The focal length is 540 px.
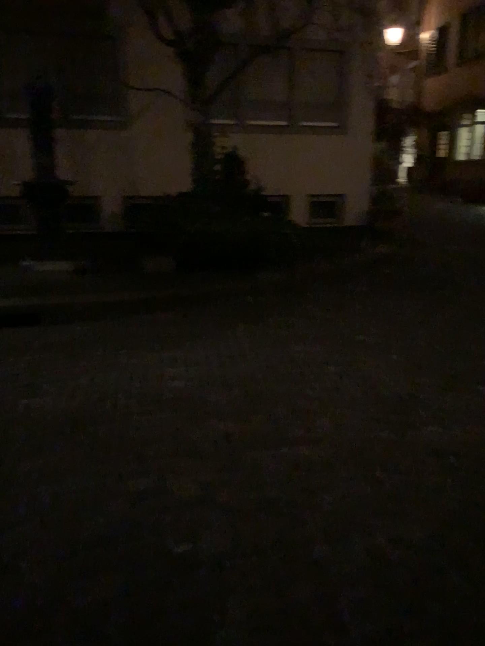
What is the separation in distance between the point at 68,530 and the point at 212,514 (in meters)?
0.54

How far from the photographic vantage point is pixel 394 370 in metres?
3.59

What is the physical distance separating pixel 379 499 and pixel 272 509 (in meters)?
0.45

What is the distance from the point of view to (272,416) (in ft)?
9.69

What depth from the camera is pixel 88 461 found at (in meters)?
2.47

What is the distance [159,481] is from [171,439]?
381 mm

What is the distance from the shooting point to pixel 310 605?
1.69 metres

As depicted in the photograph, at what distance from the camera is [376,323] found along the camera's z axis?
464cm

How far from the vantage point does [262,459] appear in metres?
2.52

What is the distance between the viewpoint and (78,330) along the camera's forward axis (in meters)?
4.47

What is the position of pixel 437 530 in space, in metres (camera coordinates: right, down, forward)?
(0.74, 0.81, 2.04)

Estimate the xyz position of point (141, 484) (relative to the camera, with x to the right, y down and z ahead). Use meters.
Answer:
(-0.43, 0.73, 2.31)

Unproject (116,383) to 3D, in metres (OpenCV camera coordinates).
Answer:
(-0.79, 0.43, 3.37)

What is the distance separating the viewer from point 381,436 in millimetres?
2742

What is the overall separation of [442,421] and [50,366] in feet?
8.24

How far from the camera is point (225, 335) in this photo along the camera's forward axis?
4324 mm

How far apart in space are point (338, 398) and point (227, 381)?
2.34 ft
